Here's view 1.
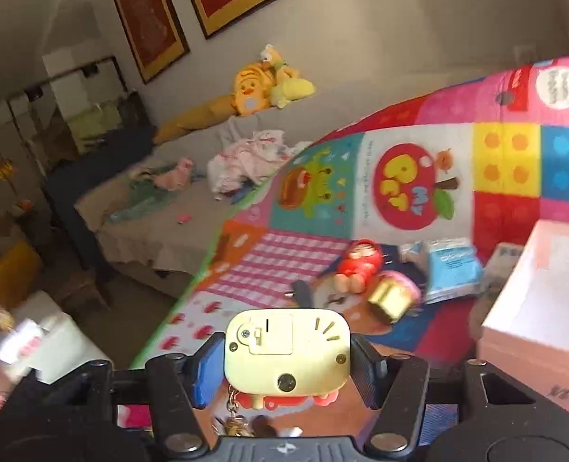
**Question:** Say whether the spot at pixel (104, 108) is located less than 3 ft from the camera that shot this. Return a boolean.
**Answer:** False

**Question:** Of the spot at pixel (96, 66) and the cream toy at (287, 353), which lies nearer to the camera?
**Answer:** The cream toy at (287, 353).

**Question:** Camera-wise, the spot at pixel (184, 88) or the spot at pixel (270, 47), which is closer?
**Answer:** The spot at pixel (270, 47).

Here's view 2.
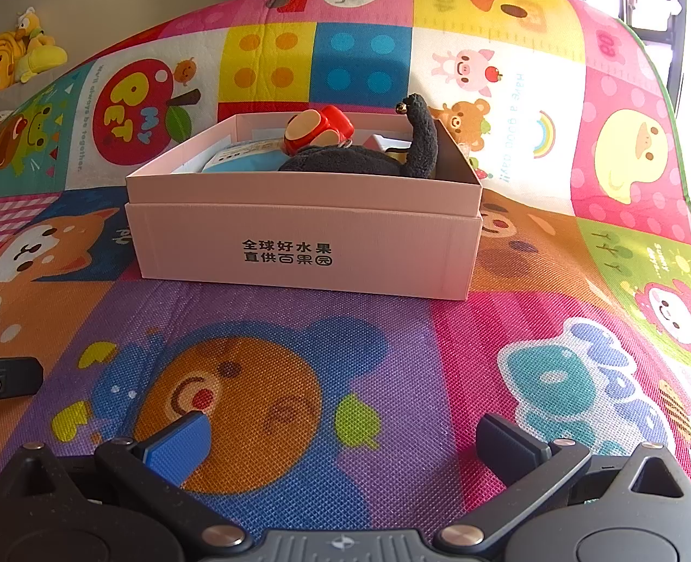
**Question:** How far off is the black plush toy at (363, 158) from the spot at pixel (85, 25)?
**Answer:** Approx. 5 ft.

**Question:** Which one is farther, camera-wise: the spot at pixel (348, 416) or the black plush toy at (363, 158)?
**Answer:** The black plush toy at (363, 158).

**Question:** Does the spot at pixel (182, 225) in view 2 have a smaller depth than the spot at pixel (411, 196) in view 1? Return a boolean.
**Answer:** True

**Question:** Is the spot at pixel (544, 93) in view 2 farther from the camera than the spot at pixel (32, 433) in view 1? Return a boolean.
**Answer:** True

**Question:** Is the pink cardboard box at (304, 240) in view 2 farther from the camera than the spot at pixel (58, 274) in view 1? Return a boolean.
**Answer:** False

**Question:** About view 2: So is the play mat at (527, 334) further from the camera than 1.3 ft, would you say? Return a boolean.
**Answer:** False

